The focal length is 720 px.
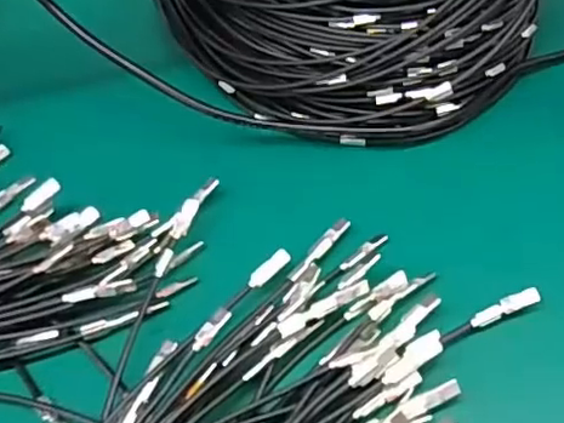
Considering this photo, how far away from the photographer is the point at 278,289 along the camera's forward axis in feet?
1.341

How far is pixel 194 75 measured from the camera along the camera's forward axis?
1.747 ft

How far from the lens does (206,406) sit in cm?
37.4

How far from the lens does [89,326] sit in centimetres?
41.7

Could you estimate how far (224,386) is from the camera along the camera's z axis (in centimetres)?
37.8

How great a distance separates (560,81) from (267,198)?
0.701 ft

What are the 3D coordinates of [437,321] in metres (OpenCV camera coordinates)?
(0.085, 0.060, 0.386)

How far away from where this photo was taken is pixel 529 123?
0.453m

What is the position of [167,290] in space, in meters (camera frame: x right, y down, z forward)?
(-0.063, 0.044, 0.427)

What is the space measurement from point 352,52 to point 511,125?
11.5 centimetres

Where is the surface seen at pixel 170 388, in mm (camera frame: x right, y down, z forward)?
(-54, 88, 377)

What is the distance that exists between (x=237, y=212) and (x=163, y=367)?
10.6 centimetres

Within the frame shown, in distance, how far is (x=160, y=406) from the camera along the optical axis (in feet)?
1.219

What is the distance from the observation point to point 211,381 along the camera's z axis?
0.378 meters

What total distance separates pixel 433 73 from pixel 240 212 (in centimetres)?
15.1

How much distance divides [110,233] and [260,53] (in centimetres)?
15.7

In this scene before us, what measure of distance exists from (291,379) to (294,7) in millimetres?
232

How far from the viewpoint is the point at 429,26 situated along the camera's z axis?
1.414 ft
